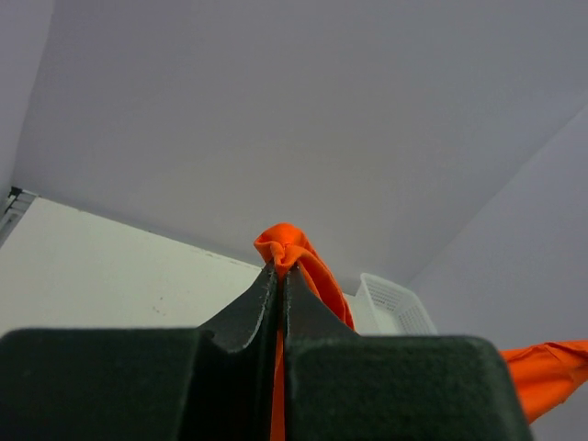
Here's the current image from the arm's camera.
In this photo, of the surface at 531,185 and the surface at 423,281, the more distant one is the surface at 423,281.
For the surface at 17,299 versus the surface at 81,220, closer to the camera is the surface at 17,299.
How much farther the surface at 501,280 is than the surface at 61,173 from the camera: 226 mm.
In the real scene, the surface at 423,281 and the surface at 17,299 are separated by 1113 mm, point to point.
